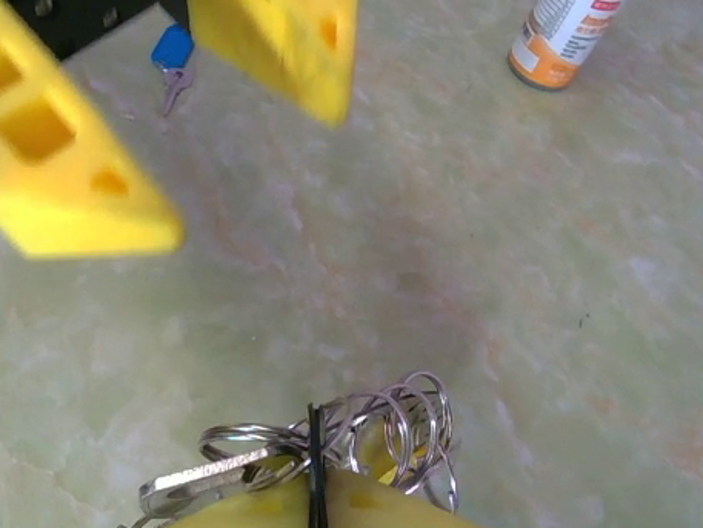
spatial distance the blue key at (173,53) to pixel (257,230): 0.15 m
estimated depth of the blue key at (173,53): 0.39 m
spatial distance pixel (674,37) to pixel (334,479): 0.60 m
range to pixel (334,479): 0.09 m
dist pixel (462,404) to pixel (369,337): 0.06 m
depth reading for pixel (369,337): 0.31 m
